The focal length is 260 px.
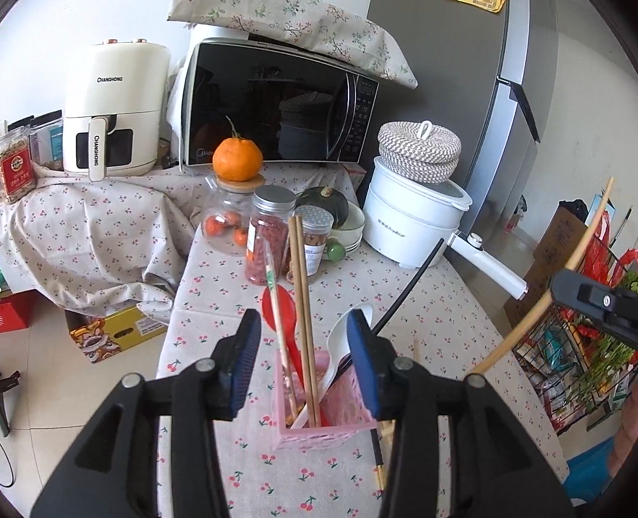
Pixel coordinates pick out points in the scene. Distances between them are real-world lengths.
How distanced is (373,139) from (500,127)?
408 mm

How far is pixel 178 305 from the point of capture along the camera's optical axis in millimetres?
317

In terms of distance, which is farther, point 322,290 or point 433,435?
point 322,290

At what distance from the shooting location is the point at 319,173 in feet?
2.18

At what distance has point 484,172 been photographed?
534mm

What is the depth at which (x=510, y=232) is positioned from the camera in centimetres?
215.5

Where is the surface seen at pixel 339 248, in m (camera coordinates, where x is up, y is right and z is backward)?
(0.017, 0.032, -0.403)

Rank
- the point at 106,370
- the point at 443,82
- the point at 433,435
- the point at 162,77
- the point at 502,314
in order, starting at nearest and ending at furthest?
1. the point at 433,435
2. the point at 162,77
3. the point at 106,370
4. the point at 443,82
5. the point at 502,314

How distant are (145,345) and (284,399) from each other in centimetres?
55.9

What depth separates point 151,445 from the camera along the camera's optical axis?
1.87 inches

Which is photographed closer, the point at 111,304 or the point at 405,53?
the point at 111,304

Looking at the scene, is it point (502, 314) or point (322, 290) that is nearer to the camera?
point (322, 290)

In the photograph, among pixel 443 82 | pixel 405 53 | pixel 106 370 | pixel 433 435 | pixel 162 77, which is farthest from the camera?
pixel 405 53

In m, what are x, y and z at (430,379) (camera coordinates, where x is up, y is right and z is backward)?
(-0.039, 0.036, -0.070)

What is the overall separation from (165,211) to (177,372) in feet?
1.10

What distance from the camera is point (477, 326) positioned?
427 mm

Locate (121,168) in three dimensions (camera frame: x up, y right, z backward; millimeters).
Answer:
(178, -385, -366)

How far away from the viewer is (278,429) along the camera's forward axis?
0.481 feet

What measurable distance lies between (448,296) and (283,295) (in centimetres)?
42.5

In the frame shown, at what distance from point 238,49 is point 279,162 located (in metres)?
0.29

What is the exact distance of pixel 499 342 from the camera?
0.40 metres

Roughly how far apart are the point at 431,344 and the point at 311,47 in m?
0.59

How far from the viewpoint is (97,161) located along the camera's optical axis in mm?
286
